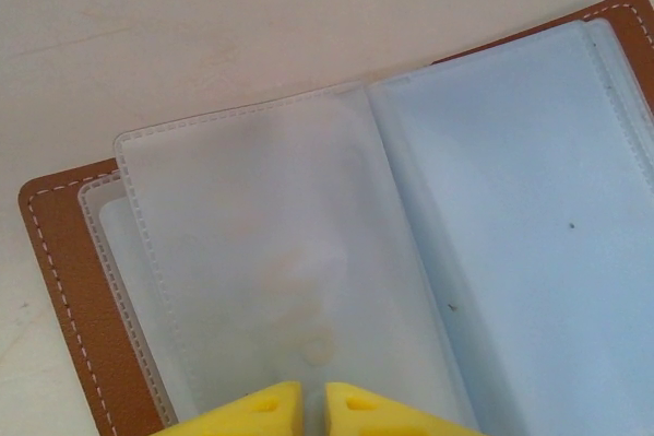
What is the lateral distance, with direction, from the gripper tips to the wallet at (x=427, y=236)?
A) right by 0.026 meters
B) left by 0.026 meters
A)
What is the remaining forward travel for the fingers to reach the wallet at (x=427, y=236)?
0.020 meters.
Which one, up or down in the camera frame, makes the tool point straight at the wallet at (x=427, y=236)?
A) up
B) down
A)
